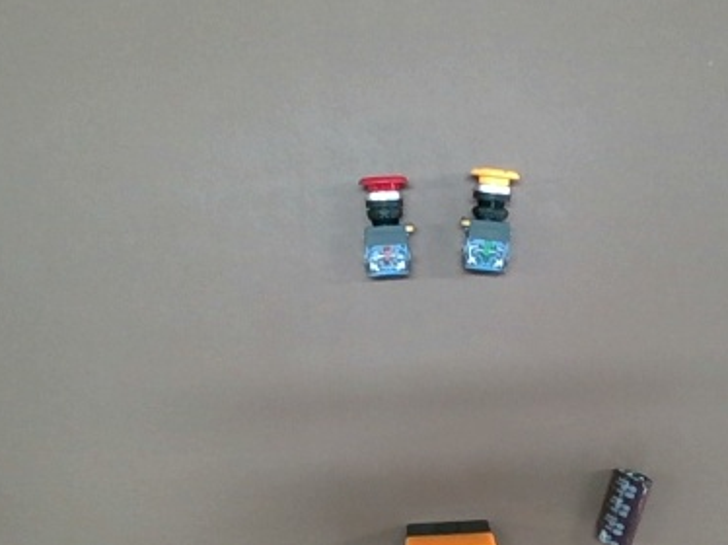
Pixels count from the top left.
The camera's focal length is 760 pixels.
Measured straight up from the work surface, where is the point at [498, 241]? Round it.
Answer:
About 0.03 meters.
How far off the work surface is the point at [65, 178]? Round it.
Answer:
About 0.00 meters.
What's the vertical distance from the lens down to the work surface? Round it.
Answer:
About 0.62 meters.
